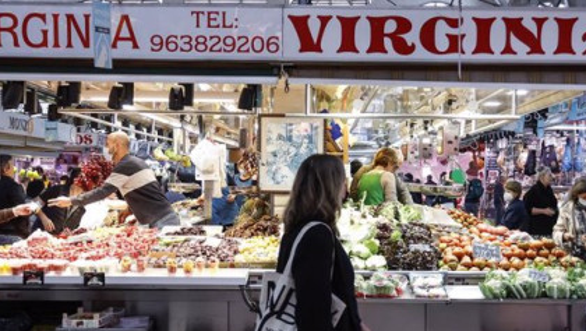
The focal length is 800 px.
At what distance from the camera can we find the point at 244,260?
5.40 meters

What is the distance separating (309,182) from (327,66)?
245 centimetres

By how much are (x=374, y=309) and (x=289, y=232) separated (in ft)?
7.89

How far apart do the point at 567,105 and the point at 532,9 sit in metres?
7.92

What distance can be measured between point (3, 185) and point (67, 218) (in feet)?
2.59

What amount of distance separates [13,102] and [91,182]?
197 centimetres

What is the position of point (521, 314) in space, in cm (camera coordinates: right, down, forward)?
(150, 98, 528)

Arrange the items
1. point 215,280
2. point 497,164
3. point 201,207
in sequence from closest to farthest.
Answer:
point 215,280
point 201,207
point 497,164

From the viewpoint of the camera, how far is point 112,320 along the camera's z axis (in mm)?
5177

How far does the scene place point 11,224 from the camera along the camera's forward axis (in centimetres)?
828

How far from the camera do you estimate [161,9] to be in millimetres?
5213

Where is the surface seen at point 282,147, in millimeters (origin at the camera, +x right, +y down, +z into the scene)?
(-93, -161, 7159)

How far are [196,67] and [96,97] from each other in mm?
2991

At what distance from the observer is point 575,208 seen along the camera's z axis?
302 inches

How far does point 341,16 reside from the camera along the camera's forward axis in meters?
5.22

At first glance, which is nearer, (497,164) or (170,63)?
(170,63)

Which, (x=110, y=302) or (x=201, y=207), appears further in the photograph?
(x=201, y=207)

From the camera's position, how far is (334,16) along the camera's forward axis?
522cm

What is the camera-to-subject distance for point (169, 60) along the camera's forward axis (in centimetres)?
536

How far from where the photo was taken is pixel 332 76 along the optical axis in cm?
541

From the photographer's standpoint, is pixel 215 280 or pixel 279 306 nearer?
pixel 279 306

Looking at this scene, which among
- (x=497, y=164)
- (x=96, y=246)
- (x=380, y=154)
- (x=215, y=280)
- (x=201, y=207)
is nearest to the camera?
(x=215, y=280)

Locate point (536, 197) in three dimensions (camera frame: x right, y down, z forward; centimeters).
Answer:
(303, 40, 1003)
